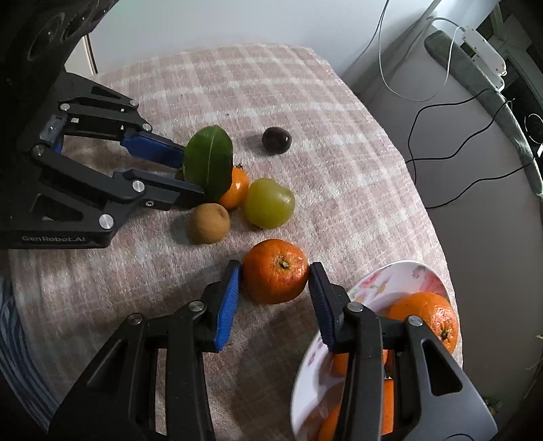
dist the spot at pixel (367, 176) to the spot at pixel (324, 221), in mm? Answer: about 76 millimeters
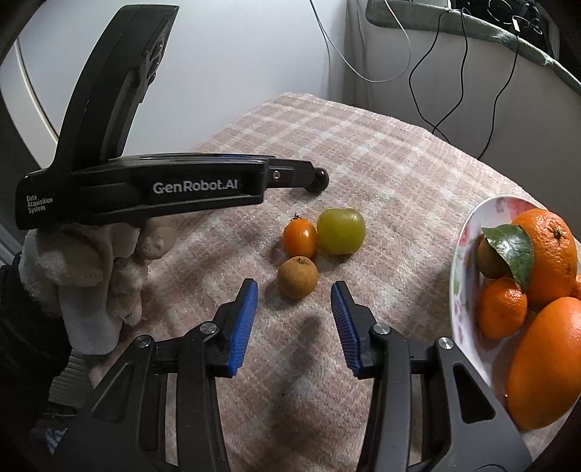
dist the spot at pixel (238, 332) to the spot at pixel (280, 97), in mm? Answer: about 361 millimeters
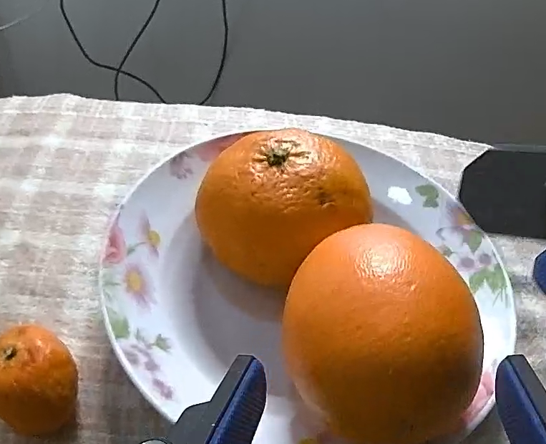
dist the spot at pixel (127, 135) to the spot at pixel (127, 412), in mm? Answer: about 176 millimeters
